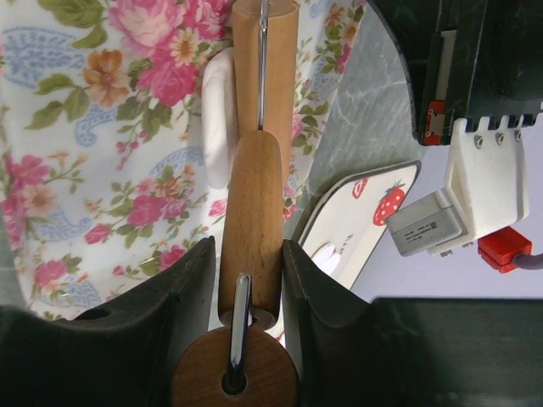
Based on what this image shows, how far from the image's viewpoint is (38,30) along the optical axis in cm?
13.1

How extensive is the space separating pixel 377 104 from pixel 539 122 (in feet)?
0.892

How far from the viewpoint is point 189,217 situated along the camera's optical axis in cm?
25.4

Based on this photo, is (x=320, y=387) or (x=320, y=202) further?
(x=320, y=202)

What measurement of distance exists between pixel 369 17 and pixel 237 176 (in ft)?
0.642

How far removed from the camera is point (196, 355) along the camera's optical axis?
9.0 cm

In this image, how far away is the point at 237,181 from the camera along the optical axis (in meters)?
0.151

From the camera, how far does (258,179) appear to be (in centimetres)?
14.8

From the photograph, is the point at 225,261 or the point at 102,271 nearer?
the point at 225,261

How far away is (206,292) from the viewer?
0.135 meters

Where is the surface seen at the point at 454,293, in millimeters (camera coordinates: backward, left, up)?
(-593, -291, -144)

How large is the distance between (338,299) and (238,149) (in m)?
0.099

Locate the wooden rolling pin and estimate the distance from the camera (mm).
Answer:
[259,195], 143 mm

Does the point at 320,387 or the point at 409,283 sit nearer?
the point at 320,387

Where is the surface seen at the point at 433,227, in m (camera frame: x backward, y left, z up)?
(-0.176, -0.077, -0.011)

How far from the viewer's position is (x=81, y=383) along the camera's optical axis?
0.050 m

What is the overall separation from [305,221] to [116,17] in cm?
28.8

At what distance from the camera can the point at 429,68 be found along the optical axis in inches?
6.58
